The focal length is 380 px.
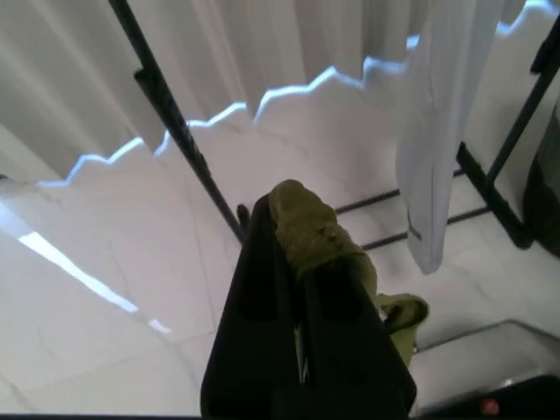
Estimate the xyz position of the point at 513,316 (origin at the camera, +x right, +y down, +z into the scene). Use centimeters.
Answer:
(59.8, 27.4, 100.5)

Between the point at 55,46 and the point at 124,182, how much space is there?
0.521 metres

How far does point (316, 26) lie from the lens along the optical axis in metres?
1.306

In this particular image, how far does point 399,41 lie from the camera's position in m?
1.383

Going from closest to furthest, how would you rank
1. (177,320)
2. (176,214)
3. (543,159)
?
1. (543,159)
2. (177,320)
3. (176,214)

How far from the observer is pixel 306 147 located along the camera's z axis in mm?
1371

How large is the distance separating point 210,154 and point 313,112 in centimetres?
42.0

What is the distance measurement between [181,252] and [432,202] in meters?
0.839

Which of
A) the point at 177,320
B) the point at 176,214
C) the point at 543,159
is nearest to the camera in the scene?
the point at 543,159

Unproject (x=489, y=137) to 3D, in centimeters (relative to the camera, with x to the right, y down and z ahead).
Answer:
(68.2, -23.8, 127.9)

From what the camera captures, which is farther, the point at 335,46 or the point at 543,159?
the point at 335,46

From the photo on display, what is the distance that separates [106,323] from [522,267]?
122.0cm

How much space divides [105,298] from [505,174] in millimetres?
1314

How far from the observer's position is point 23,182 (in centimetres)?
148.8

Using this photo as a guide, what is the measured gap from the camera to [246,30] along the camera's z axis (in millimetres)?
1251

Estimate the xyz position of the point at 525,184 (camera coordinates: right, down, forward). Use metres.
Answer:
(0.718, -0.074, 1.154)

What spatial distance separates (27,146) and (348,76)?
1227mm

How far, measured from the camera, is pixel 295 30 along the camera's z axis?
128.4cm

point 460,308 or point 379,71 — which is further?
point 379,71

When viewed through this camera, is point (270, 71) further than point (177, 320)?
Yes

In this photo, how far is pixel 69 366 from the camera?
1098 mm

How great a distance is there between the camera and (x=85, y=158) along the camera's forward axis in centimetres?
150.4

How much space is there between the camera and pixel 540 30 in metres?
1.470
